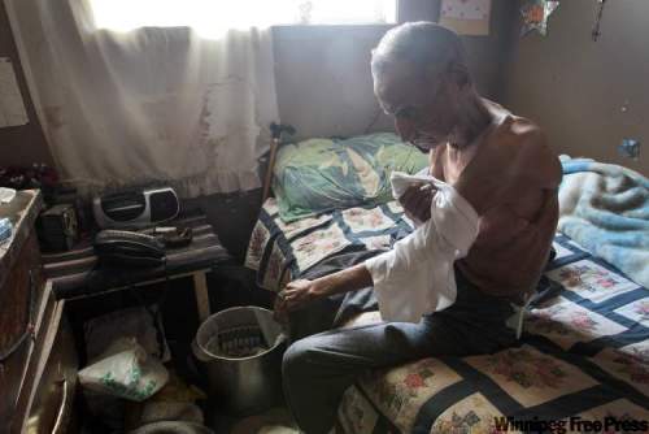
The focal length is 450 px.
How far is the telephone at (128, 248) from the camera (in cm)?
155.2
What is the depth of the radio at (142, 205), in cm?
187.4
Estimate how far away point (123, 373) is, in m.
1.405
